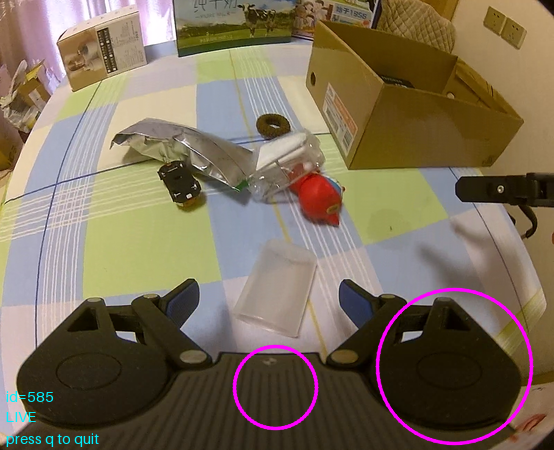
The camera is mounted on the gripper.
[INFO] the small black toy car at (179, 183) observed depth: 259 millimetres
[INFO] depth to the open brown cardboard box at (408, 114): 236 millimetres
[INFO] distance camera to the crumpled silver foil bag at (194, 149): 244 millimetres
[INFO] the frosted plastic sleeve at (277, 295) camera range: 225 millimetres
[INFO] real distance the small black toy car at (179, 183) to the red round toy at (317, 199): 142 millimetres
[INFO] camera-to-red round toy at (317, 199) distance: 237 millimetres
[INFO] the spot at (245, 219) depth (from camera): 264 millimetres
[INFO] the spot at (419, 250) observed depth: 258 millimetres
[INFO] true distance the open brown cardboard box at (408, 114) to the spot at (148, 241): 307 millimetres
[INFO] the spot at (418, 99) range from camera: 218 millimetres
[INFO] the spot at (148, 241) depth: 241 millimetres
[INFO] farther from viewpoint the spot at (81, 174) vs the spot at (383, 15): The spot at (383, 15)
